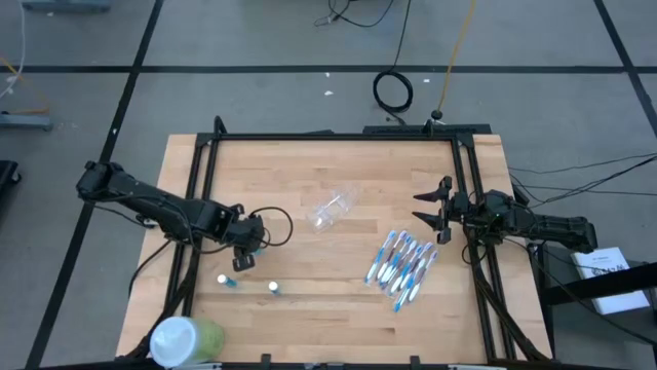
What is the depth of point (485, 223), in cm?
85.9
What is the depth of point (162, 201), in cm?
69.5
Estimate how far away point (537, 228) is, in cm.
85.7
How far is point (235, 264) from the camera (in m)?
0.847
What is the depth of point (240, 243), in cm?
75.2
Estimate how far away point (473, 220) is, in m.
0.857
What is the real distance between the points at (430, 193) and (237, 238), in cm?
51.2
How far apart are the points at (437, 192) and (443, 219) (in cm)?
7.2
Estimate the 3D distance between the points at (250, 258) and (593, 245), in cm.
91.4
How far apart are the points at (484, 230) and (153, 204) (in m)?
0.838
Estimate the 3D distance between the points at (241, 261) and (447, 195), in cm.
56.9
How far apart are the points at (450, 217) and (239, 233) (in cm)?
53.4
